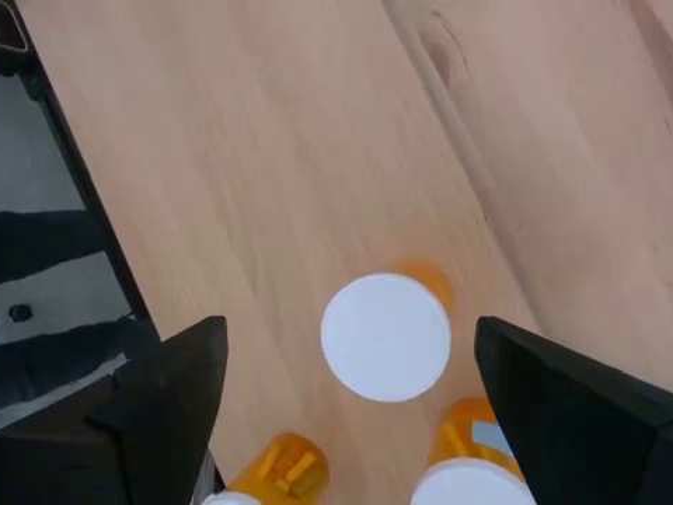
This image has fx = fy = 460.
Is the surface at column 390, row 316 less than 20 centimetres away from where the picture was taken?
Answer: Yes.
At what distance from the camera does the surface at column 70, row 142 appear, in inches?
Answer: Maybe 12.4 inches.
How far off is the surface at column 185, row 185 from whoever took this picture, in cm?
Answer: 25.2 centimetres, roughly.
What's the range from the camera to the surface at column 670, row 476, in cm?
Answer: Close to 5.7 centimetres.
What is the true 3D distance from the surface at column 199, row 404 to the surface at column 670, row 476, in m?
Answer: Around 0.073 metres.
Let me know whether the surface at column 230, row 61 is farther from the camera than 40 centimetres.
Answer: No.
